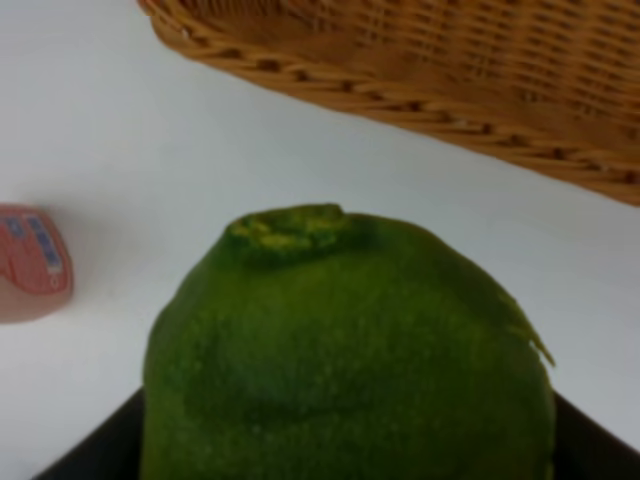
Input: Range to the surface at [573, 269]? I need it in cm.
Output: around 28.3 centimeters
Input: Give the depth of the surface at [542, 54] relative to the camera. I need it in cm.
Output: around 25.9 centimeters
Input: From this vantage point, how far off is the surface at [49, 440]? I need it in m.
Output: around 0.092 meters
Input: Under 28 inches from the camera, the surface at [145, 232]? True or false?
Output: true
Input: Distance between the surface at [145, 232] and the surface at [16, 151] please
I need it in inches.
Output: around 2.9 inches
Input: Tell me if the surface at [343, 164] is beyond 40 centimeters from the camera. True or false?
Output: false
